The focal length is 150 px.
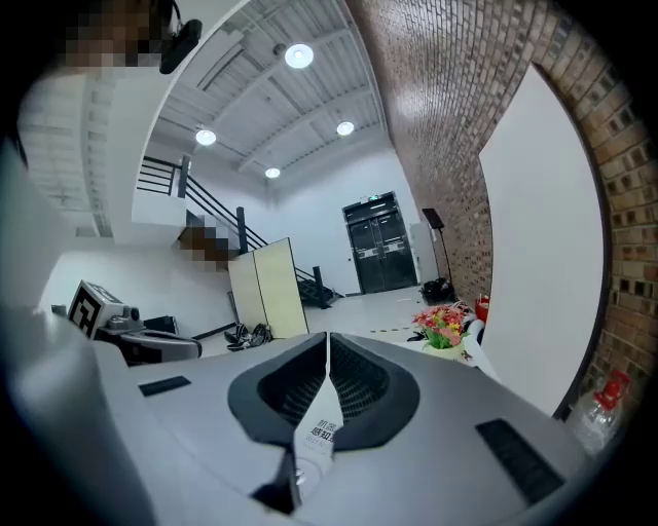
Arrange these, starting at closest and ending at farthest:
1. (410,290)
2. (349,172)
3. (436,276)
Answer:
(436,276)
(410,290)
(349,172)

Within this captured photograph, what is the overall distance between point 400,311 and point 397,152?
4977 mm

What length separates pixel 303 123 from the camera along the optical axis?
153.61 inches

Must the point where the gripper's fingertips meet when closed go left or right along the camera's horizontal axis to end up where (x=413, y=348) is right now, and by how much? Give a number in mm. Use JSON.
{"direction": "right", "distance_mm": 330}

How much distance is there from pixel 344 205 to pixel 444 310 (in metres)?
5.51

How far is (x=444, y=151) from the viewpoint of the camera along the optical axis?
144.1cm

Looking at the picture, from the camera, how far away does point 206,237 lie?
3.25 meters

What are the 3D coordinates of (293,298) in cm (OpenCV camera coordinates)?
(-60.8, 66.9, 255.4)

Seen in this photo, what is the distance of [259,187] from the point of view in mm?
6099

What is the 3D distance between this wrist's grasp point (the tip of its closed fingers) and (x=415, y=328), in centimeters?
255.6

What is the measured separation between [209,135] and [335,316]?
5.68 meters

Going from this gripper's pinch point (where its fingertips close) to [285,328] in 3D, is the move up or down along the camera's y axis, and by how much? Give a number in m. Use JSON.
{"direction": "down", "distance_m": 1.213}

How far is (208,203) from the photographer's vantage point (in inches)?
117.72

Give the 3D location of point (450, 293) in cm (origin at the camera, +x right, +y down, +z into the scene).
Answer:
(237.0, 66.6, 253.3)

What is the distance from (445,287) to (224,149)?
7.65 metres

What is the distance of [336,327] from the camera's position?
9.604 feet

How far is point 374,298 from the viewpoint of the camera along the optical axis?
14.609 feet

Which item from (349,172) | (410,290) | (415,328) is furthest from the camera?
(349,172)

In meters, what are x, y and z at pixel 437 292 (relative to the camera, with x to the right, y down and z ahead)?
(2.166, 0.664, 2.701)

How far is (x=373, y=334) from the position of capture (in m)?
2.27

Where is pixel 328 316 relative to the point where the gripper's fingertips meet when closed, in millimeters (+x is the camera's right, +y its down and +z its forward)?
(-12, 1367, 3556)

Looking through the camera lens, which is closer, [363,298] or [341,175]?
[363,298]

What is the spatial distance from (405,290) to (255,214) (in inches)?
236.58

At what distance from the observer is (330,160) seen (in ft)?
18.38

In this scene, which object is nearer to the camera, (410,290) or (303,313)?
(303,313)

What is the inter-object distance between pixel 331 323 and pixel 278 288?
1.41 m

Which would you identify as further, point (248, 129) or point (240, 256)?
point (248, 129)
